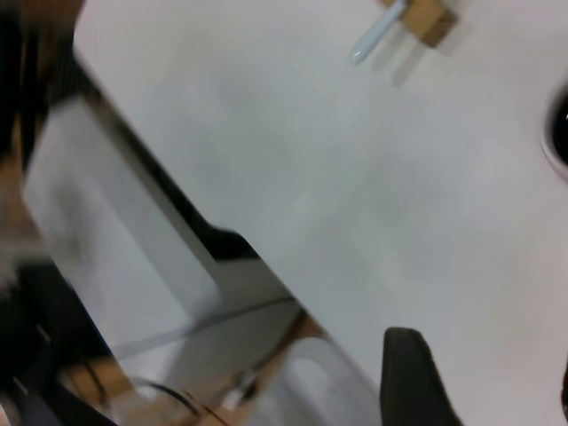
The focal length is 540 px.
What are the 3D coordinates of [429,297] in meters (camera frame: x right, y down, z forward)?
(0.117, 0.062, 0.420)

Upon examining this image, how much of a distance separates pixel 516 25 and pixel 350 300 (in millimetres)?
246

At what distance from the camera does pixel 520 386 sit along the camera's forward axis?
382 millimetres

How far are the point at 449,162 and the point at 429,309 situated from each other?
0.114 m

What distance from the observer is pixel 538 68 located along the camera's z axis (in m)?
0.372

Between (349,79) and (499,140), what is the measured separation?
0.462ft

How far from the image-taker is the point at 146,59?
2.104 ft

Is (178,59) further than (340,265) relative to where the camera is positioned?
Yes

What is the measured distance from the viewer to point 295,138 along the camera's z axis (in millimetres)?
503

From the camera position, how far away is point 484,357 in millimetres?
396

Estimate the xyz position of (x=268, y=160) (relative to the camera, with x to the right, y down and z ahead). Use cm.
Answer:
(-1.0, -5.6, 52.4)

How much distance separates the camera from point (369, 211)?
45.3 centimetres

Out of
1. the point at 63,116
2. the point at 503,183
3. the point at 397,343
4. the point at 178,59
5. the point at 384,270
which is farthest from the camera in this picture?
the point at 63,116

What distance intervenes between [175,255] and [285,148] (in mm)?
296

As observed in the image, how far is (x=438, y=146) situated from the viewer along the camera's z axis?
0.416 metres

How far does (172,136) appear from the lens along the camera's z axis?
2.007ft

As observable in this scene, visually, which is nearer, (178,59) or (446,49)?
(446,49)

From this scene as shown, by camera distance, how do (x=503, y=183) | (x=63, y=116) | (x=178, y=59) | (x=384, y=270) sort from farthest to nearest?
1. (x=63, y=116)
2. (x=178, y=59)
3. (x=384, y=270)
4. (x=503, y=183)

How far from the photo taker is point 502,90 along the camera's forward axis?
386mm

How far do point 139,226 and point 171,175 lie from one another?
201 millimetres

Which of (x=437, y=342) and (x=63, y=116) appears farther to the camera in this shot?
(x=63, y=116)

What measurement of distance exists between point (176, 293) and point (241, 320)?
0.140m

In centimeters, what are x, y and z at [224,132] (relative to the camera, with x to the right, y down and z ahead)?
(-5.7, -8.9, 56.2)
